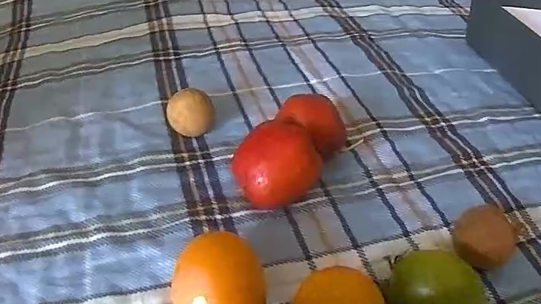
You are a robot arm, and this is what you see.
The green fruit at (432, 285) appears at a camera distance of 0.165 meters.
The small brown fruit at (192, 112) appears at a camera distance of 0.229 meters.
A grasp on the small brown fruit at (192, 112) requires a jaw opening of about 0.022 meters.
